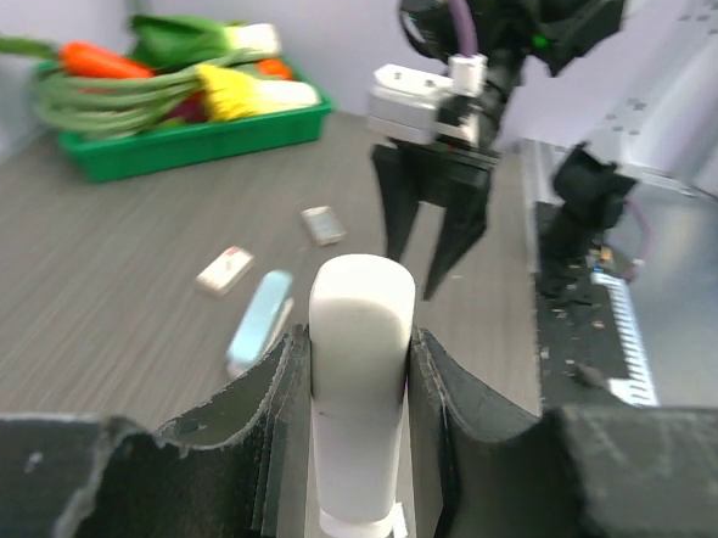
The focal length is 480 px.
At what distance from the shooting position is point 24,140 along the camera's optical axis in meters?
0.674

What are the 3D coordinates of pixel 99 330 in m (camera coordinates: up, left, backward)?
(-0.060, 0.252, -0.466)

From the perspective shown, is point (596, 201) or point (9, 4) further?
point (9, 4)

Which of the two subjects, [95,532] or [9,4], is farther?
[9,4]

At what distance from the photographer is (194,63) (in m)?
0.673

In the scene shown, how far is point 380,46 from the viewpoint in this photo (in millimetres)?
811

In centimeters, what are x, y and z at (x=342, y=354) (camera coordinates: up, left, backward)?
(-2.3, 0.4, -13.1)

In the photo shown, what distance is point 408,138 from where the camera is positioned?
0.278m

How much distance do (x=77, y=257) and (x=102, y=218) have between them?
68 mm

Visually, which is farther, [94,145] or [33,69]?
[33,69]

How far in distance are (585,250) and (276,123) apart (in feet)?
1.520

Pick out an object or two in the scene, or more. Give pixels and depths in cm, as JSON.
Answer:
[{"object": "light-blue rounded stapler", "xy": [259, 320], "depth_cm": 44.7}]

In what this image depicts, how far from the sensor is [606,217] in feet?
1.812

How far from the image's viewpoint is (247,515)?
6.0cm

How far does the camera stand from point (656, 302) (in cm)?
60.3

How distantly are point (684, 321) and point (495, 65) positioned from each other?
0.447 m

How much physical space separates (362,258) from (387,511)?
10.4 cm

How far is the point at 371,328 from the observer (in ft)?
0.412
